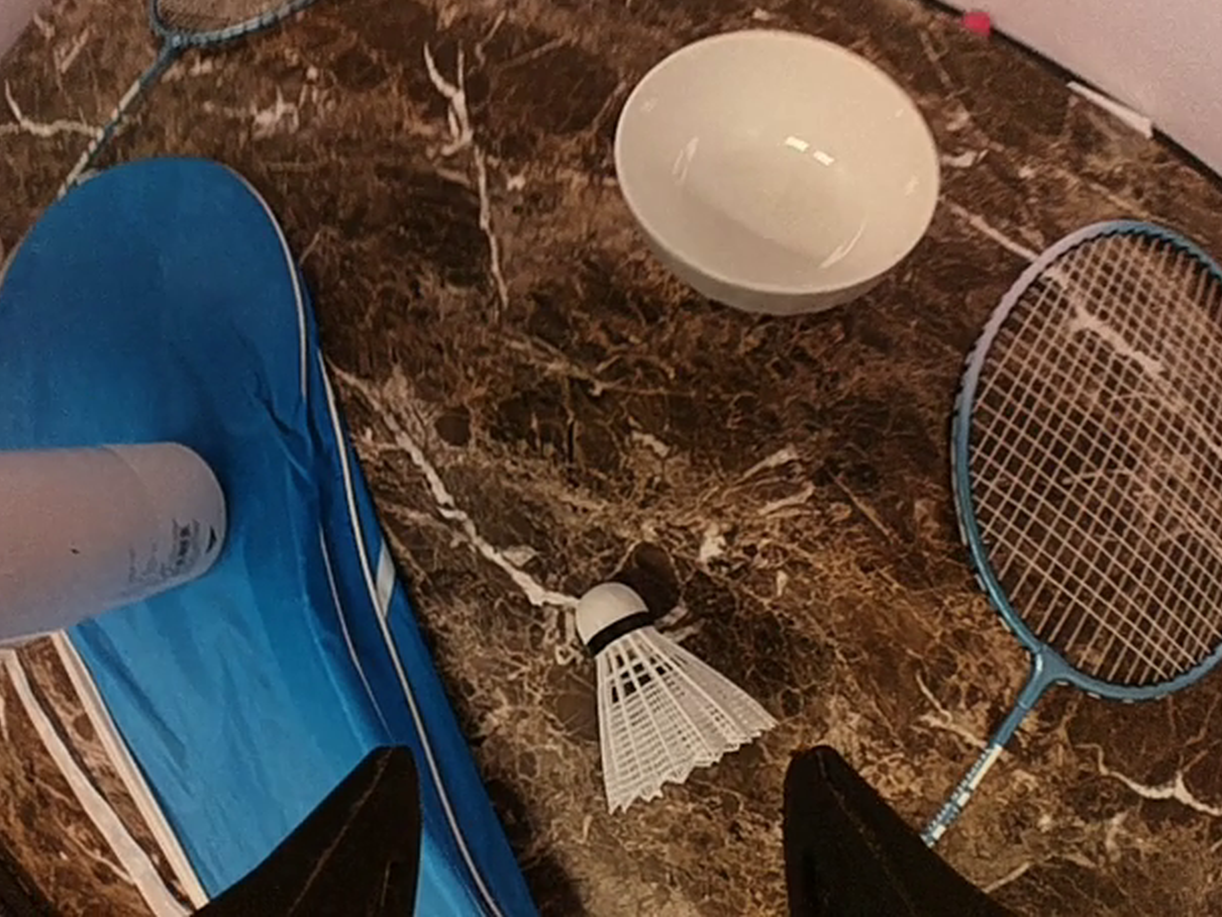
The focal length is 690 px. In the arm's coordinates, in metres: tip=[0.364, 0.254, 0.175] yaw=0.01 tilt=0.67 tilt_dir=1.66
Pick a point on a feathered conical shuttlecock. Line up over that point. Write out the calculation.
Feathered conical shuttlecock: at (673, 716)
Spot straight below the gripper: (629, 674)
Gap right in the picture ≈ 0.015 m
Gap up in the picture ≈ -0.013 m
Picture right, in the arm's axes = (cos(yaw), sin(yaw)) = (cos(0.01), sin(0.01)) = (1.000, 0.010)
Picture up, in the arm's axes = (-sin(yaw), cos(yaw)) = (-0.010, 1.000)
Move = gap right × picture right + gap up × picture up = 0.015 × (1.000, 0.010) + (-0.013) × (-0.010, 1.000) = (0.015, -0.013) m
New position = tip + move = (0.364, 0.254) + (0.015, -0.013) = (0.379, 0.241) m
Length of the move = √(0.015² + (-0.013)²) = 0.01985 m
Lined up before the move (within 0.02 m)? 0.01985 < 0.02, so yes
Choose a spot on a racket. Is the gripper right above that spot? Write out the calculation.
Racket: at (1109, 441)
Spot straight below the gripper: (629, 674)
Gap right in the picture ≈ 0.220 m
Gap up in the picture ≈ 0.082 m
Picture right, in the arm's axes = (cos(yaw), sin(yaw)) = (cos(0.01), sin(0.01)) = (1.000, 0.010)
Picture up, in the arm's axes = (-sin(yaw), cos(yaw)) = (-0.010, 1.000)
Move = gap right × picture right + gap up × picture up = 0.220 × (1.000, 0.010) + 0.082 × (-0.010, 1.000) = (0.219, 0.084) m
New position = tip + move = (0.364, 0.254) + (0.219, 0.084) = (0.583, 0.338) m
Length of the move = √(0.219² + 0.084²) = 0.235 m
Lined up (within 0.02 m)? 0.235 ≥ 0.02, so no
